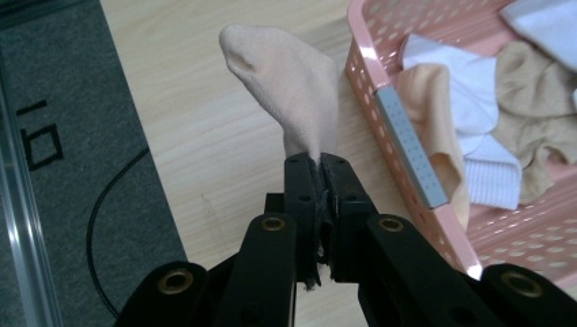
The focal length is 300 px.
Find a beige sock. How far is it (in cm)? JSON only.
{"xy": [287, 74], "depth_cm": 12.4}
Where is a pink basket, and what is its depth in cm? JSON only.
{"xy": [525, 236], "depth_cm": 23.1}
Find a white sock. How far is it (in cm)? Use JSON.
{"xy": [542, 19], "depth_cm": 26.5}
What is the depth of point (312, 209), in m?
0.082
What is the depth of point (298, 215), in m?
0.082
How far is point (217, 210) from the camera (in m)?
0.256
